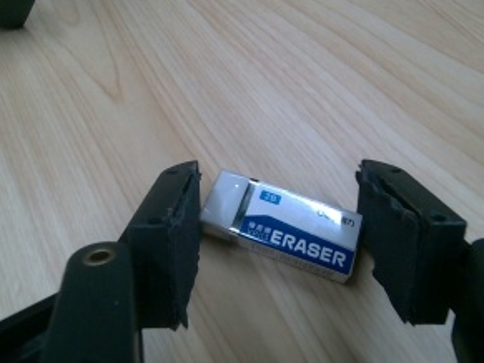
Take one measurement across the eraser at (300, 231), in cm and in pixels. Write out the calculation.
Physical size: about 3.7 cm
Opposite edges: (206, 200), (356, 250)
Size in the image = sqrt((356 - 206)^2 + (250 - 200)^2) = 158 px
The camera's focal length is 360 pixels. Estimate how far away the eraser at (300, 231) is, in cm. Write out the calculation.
Distance = focal length * physical size / size in the image = 360 * 3.7 / 158 = 8.4 cm
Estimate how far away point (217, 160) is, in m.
0.121
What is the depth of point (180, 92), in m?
0.136
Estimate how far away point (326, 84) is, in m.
0.139
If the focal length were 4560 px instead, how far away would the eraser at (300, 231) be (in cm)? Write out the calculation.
Distance = focal length * physical size / size in the image = 4560 * 3.7 / 158 = 106.8 cm
